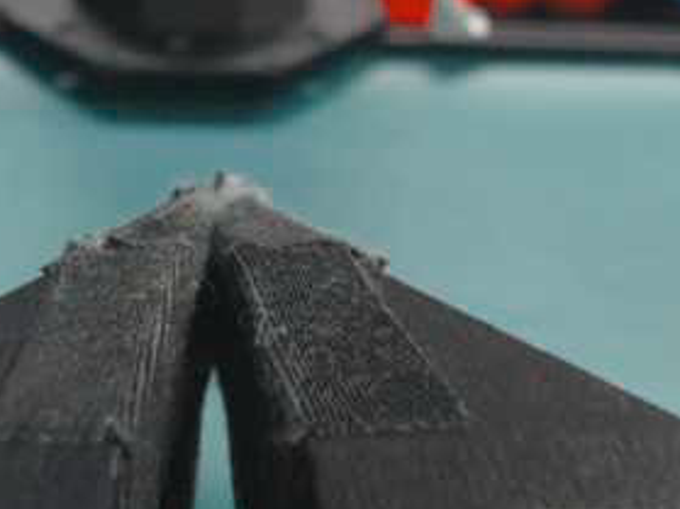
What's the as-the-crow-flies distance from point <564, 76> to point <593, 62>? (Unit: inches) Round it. Approximately 1 inch.
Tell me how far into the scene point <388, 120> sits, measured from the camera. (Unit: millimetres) 801 millimetres from the camera.
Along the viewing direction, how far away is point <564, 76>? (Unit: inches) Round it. About 34 inches from the camera.
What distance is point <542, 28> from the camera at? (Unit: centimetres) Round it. It's about 89 centimetres away.
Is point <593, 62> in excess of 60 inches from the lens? No
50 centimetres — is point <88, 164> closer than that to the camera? No
